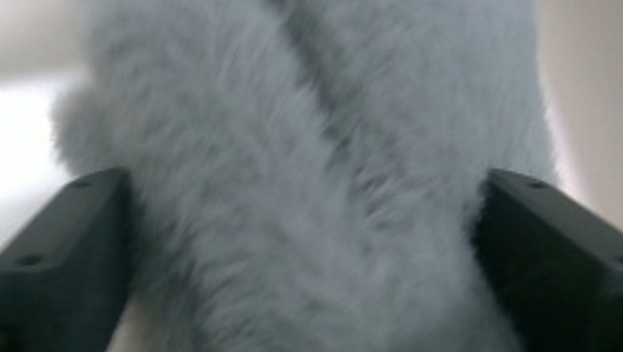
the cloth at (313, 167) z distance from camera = 8.7 centimeters.
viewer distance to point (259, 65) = 8.9 centimeters.
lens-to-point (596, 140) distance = 19.7 centimeters.
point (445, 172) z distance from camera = 9.2 centimeters.
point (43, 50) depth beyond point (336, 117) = 5.4 centimeters.
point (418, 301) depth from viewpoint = 8.5 centimeters.
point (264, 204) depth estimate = 8.4 centimeters.
